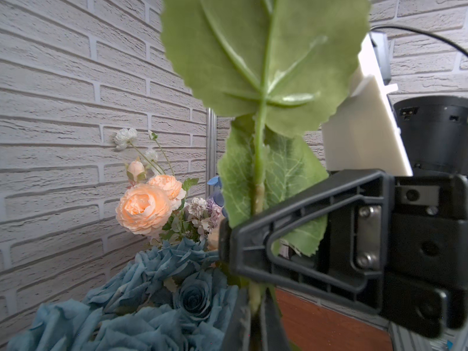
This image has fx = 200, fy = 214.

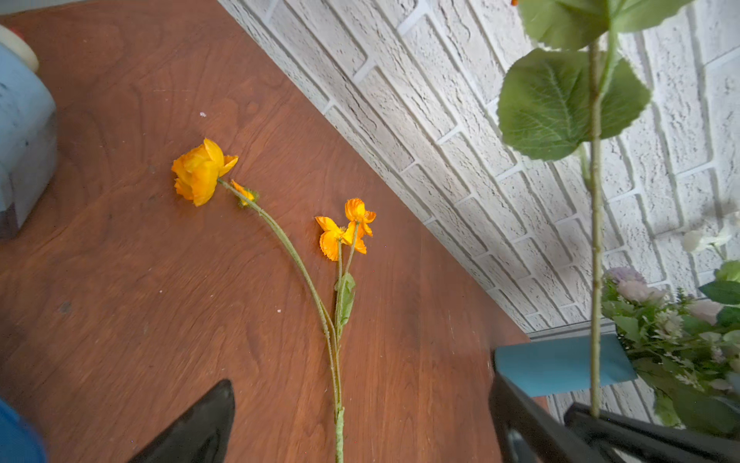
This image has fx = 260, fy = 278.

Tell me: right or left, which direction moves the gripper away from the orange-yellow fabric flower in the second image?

Right.

